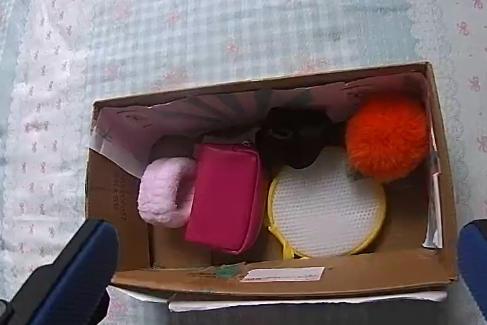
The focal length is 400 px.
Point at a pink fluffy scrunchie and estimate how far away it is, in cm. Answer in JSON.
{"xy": [165, 189], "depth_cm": 36.3}
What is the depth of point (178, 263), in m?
0.398
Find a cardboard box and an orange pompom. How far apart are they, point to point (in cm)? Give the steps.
Cardboard box: pixel (413, 251), depth: about 32.1 cm
Orange pompom: pixel (387, 132), depth: about 30.9 cm
Difference in the image plane: about 10.9 cm
Depth difference = 32.1 - 30.9 = 1.2 cm
Total distance = sqrt(difference in the image plane^2 + depth difference^2) = sqrt(10.9^2 + 1.2^2) = 11.0 cm
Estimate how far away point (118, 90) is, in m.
0.485
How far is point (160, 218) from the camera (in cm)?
36.0
